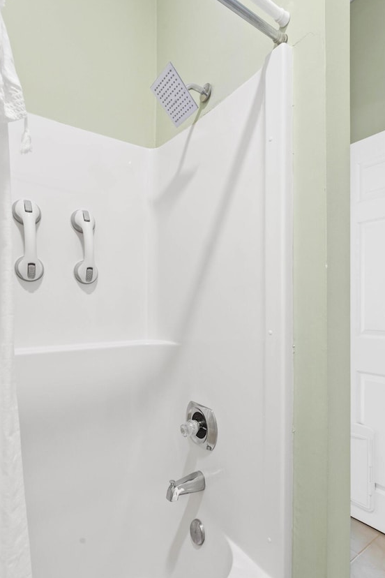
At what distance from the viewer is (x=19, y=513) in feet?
2.02

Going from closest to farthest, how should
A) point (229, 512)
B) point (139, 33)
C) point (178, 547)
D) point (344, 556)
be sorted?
point (344, 556) < point (229, 512) < point (178, 547) < point (139, 33)

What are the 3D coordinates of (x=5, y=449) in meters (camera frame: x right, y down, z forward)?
(-0.32, 0.28, 0.61)

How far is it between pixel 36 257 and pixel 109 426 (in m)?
0.62

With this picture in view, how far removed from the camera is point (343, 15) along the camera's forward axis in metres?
0.83

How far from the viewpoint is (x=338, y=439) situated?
0.77 metres

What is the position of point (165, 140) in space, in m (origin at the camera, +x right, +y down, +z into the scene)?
(-0.10, -0.57, 1.40)

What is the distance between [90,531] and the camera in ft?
3.78

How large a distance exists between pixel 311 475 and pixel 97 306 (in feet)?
2.85

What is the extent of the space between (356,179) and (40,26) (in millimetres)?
1597

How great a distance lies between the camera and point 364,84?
203cm

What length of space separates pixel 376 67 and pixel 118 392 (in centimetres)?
215

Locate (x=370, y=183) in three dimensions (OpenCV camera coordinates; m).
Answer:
(0.94, -0.55, 1.88)

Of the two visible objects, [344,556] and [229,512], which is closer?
[344,556]

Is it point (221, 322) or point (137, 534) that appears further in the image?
point (137, 534)

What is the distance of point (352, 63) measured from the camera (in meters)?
2.10

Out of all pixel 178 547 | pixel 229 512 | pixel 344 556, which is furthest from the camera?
pixel 178 547

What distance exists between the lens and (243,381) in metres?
0.93

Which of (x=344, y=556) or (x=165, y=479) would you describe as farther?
(x=165, y=479)

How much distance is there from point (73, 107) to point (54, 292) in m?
0.64

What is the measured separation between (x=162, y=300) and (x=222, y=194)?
1.56 feet

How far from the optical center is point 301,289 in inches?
32.0

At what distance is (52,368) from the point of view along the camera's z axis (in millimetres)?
1109
